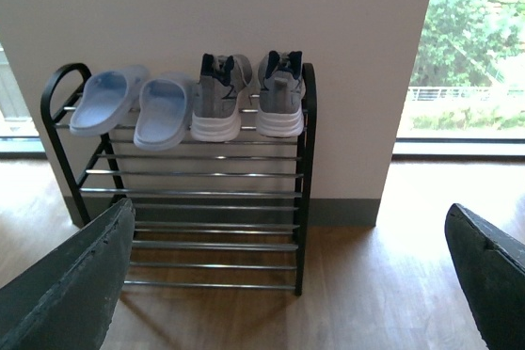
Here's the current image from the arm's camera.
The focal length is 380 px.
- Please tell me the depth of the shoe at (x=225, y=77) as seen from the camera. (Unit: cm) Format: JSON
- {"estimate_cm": 60.5}
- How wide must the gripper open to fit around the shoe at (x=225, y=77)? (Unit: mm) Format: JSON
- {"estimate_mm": 68}
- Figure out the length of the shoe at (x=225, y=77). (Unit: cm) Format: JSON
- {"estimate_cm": 14.7}
